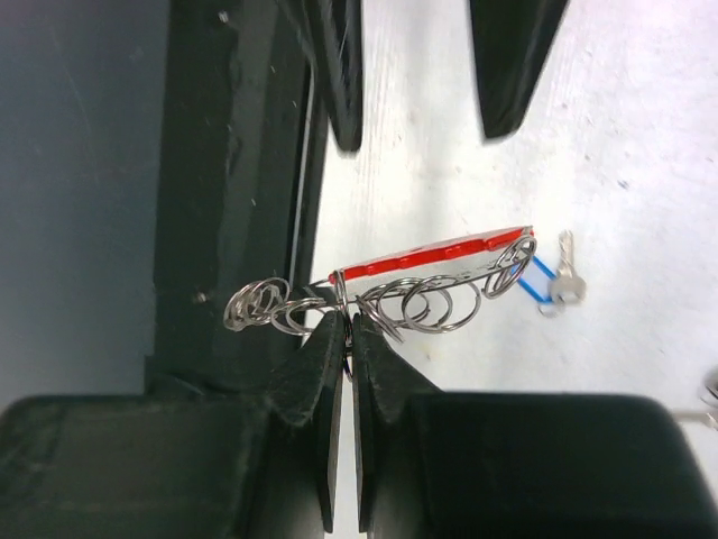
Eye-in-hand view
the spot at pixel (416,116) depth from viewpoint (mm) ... 336
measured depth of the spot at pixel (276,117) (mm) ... 367
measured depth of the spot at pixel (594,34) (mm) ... 298
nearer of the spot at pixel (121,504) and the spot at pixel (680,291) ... spot at pixel (121,504)
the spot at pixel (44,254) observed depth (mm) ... 450
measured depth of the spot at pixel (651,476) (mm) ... 30
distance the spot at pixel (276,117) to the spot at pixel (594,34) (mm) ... 241
